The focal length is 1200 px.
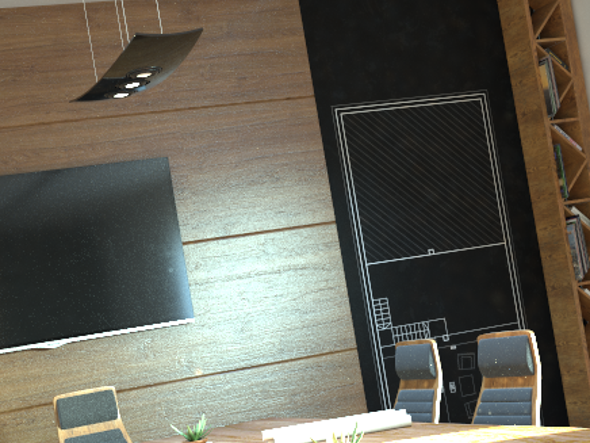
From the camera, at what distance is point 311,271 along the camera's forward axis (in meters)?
8.72

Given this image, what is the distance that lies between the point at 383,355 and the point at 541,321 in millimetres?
1422

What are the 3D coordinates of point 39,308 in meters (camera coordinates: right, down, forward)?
(-1.69, 0.57, 7.80)

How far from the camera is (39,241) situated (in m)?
7.87

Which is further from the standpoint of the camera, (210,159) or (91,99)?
(210,159)

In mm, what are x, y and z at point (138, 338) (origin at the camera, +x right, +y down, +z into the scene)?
(-1069, 795, 8118)

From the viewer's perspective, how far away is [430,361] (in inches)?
245

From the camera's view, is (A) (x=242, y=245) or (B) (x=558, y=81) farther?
(B) (x=558, y=81)

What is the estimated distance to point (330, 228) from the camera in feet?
29.0

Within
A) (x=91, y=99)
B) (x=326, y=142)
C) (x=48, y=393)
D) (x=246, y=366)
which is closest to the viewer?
(x=91, y=99)

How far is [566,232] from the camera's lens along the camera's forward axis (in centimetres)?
918

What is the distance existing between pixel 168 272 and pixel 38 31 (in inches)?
73.1

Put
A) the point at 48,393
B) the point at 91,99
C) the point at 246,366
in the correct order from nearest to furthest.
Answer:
the point at 91,99 → the point at 48,393 → the point at 246,366

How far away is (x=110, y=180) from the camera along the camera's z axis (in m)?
8.13

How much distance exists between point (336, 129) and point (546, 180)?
1639 mm

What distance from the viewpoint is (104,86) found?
216 inches

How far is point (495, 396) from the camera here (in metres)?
5.65

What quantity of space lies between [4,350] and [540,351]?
425cm

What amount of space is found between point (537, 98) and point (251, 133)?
87.6 inches

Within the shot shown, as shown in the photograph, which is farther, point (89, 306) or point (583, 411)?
point (583, 411)

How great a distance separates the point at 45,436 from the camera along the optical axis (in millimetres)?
7762

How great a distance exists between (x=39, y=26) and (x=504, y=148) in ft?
12.3

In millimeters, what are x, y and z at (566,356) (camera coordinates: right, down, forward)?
(2055, 1038, 9297)
